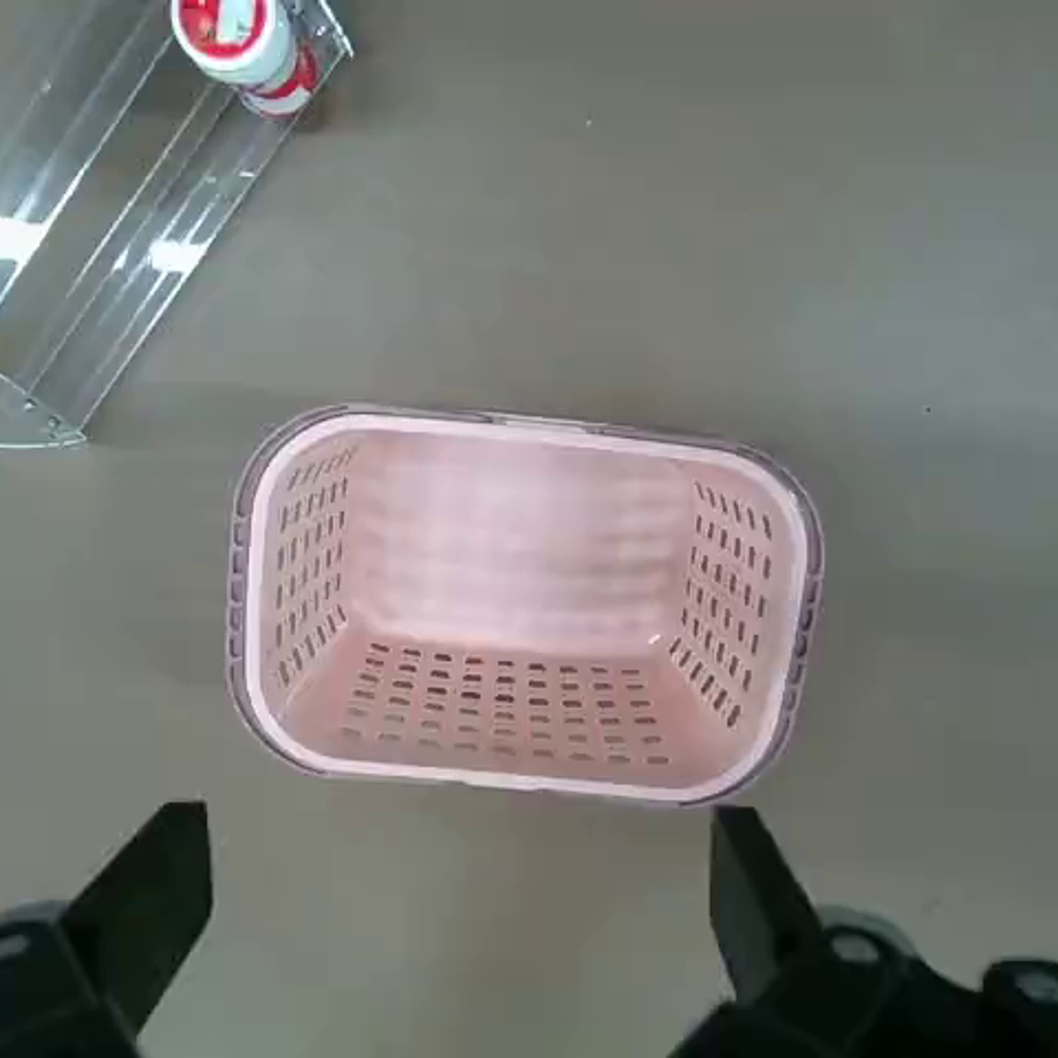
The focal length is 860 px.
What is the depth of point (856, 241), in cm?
57.0
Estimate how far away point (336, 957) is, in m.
0.679
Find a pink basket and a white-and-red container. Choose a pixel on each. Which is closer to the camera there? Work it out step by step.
Pink basket: pixel (486, 600), depth ≈ 61.2 cm
White-and-red container: pixel (239, 42), depth ≈ 42.7 cm
Depths: 42.7 < 61.2
Answer: white-and-red container
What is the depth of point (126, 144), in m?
0.542
